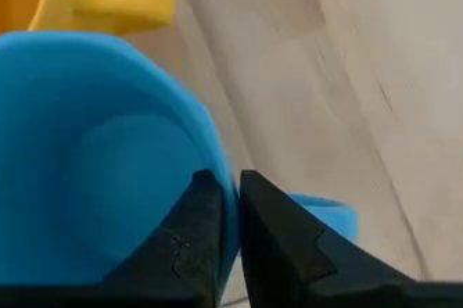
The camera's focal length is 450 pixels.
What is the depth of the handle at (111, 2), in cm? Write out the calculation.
Physical span ≈ 3.4 cm
Edge pixels: (74, 2), (173, 2)
Span in pixels = 173 - 74 = 99 px
Depth = focal length * physical span / span in pixels = 450 * 3.4 / 99 = 15.5 cm
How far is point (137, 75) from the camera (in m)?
0.12
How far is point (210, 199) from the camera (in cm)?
8.9
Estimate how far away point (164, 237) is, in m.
0.07
